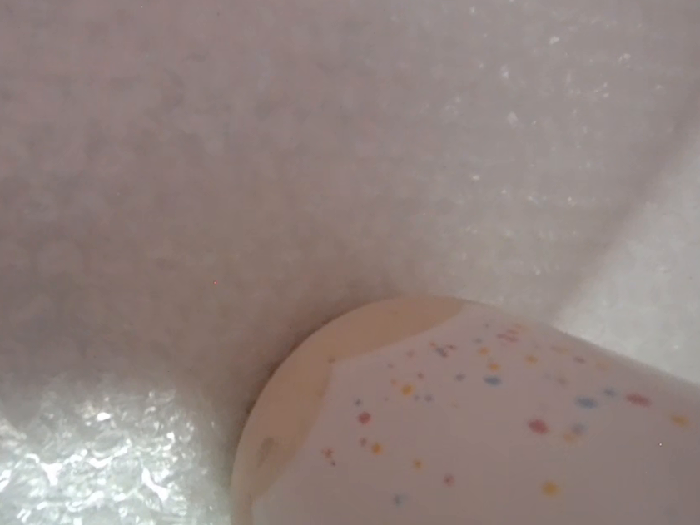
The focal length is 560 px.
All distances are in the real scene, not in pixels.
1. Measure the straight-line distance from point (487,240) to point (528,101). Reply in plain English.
A string stretched from point (487,240) to point (528,101) would measure 3.6 cm.
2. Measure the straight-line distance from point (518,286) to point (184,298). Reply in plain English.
A string stretched from point (518,286) to point (184,298) would measure 10.2 cm.
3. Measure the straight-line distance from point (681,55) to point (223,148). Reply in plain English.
A string stretched from point (681,55) to point (223,148) would measure 15.1 cm.
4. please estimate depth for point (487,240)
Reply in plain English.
From where the picture was taken, point (487,240) is about 17.1 cm away.
